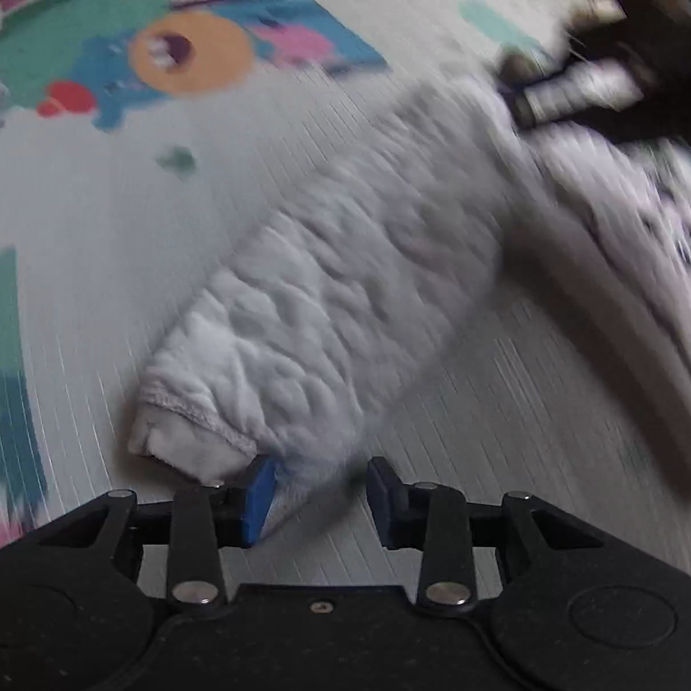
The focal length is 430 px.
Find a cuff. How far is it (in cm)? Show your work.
Location: (188, 423)
Edges: (179, 471), (198, 426)
Apparent span = sqrt((198 - 179)^2 + (471 - 426)^2) = 49 px
Actual span ≈ 1.8 cm
Depth = focal length * actual span / apparent span = 430 * 1.8 / 49 = 15.8 cm
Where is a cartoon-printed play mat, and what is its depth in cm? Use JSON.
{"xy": [90, 228], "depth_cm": 20.9}
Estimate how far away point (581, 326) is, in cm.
21.7
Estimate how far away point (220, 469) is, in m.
0.153
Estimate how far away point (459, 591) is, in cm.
6.1
